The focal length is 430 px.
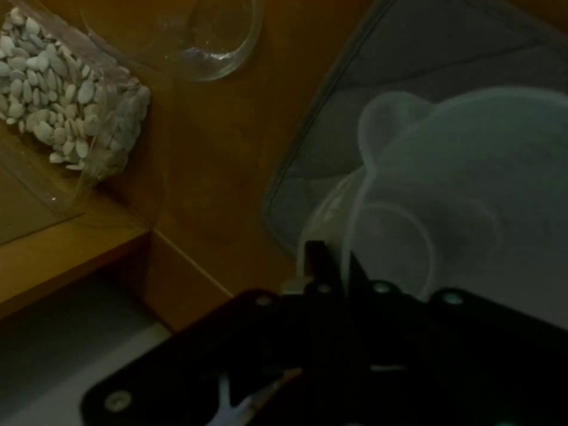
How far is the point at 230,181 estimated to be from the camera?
36.2cm

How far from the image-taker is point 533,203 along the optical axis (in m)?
0.200

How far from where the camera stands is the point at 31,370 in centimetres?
37.5

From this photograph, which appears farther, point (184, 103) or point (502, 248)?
point (184, 103)

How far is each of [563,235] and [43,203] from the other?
1.223 ft

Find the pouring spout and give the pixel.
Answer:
(394, 120)

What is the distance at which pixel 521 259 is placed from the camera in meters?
0.212

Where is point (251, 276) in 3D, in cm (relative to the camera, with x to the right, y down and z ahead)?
(-2.9, 5.6, 38.2)

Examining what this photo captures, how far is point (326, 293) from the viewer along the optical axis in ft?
0.416

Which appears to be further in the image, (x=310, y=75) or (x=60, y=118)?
(x=60, y=118)

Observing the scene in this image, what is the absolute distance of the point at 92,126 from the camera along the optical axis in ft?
1.173

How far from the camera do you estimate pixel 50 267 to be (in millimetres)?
330

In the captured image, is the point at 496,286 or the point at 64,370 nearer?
the point at 496,286

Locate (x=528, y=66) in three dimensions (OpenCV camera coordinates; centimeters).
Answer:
(13.7, -8.3, 25.7)

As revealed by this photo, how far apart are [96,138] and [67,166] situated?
58mm

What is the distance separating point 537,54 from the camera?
0.832 ft

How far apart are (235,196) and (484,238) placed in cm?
19.9

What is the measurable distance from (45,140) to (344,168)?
0.274 metres
